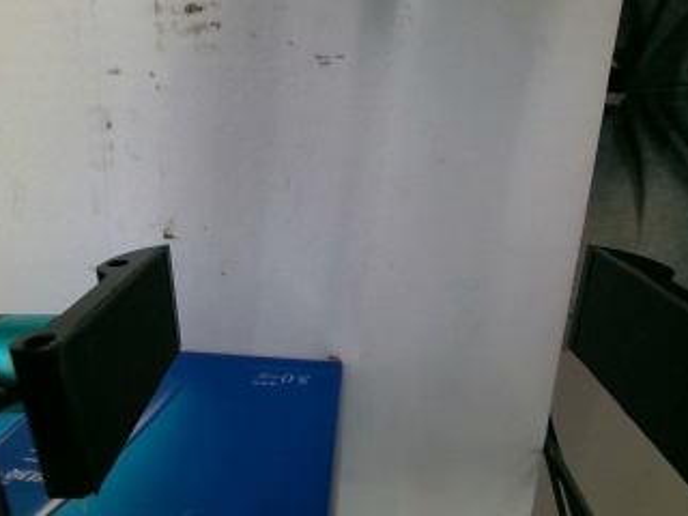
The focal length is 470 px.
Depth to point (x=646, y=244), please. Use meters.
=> Around 0.388m
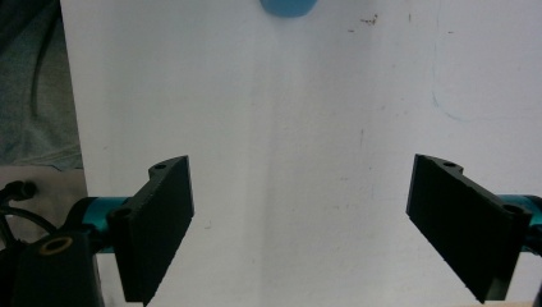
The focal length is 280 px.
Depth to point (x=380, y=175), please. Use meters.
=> Around 0.259m
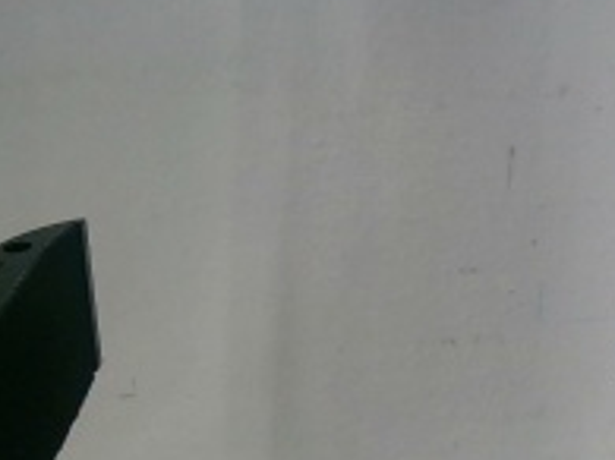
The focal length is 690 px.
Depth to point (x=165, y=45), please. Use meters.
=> Around 0.225m
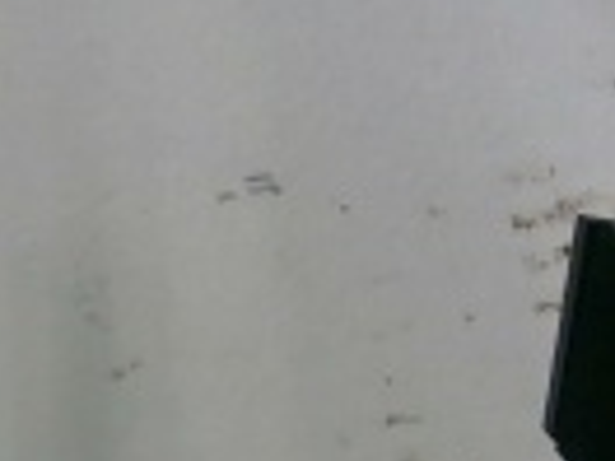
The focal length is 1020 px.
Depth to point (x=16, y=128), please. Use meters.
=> Around 0.252m
